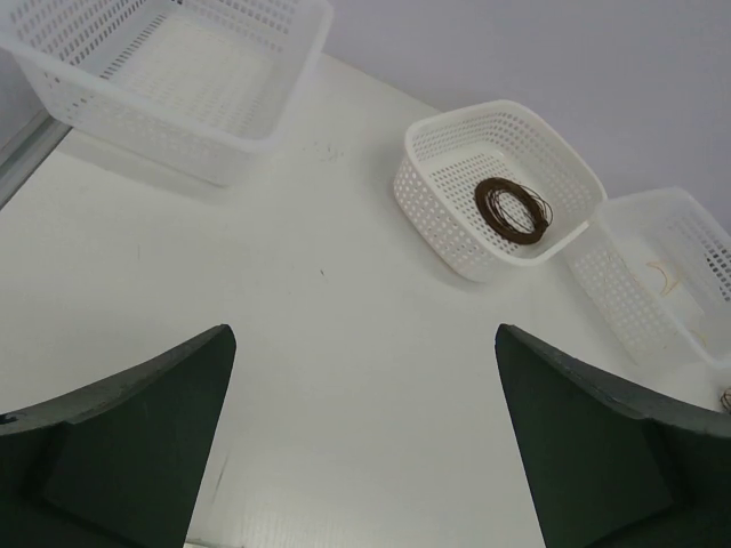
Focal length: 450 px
What's the depth to the point at (x=427, y=204)?
(A) 0.537m
(B) 1.434m
(C) 0.328m
(D) 0.877m
A
Estimate how far from the lens the point at (x=175, y=521) is.
(A) 0.106m
(B) 0.161m
A
distance camera the point at (x=431, y=95)
(A) 0.764m
(B) 1.390m
A
Find the distance between the point at (x=661, y=35) and the camera.
(A) 1.494m
(B) 0.970m
(C) 0.629m
(D) 0.408m
C
distance the point at (x=431, y=95) and the point at (x=286, y=74)
(A) 0.270m
(B) 2.067m
(C) 0.533m
(D) 1.049m
A
Would you say the point at (x=677, y=201) or the point at (x=229, y=283) is farther from the camera?
(A) the point at (x=677, y=201)
(B) the point at (x=229, y=283)
A
Work out how far the point at (x=677, y=201) is from the point at (x=661, y=35).
(A) 1.159m
(B) 0.143m
(C) 0.287m
(D) 0.577m
C
So how far is the point at (x=427, y=204) from the point at (x=229, y=283)?
(A) 0.136m
(B) 0.874m
(C) 0.253m
(D) 0.470m
C
